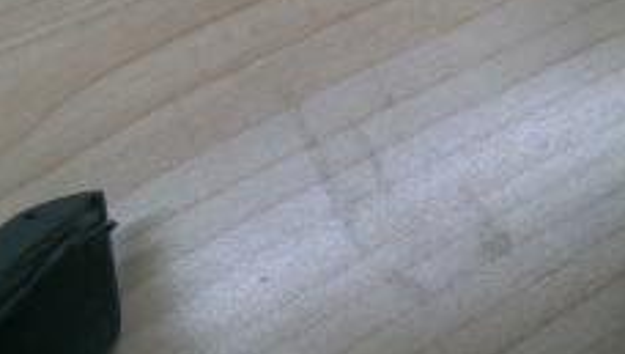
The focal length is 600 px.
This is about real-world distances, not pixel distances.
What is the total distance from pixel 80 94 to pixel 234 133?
3.1cm

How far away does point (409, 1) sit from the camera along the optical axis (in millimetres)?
115

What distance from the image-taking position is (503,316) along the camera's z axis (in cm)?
9.8

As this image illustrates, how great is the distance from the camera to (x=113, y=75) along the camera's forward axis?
0.11 m

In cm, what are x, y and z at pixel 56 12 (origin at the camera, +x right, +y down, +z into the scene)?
(-5.0, -3.2, 11.9)

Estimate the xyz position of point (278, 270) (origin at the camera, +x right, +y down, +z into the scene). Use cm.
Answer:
(-0.6, 1.6, 10.2)

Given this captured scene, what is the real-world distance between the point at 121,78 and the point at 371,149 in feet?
0.16

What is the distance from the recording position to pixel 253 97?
0.366ft

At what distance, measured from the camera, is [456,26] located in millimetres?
113

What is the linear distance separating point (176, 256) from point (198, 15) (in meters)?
0.05

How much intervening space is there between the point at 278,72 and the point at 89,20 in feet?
0.13

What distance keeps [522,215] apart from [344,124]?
3.5cm

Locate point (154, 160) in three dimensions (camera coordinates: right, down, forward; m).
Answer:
(-0.028, -0.003, 0.109)

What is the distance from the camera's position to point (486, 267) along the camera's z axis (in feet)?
0.33

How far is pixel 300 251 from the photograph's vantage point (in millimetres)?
103

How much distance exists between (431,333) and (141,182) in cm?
5.7

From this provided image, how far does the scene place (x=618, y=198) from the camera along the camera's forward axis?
10.2cm

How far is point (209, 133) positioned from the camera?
110mm
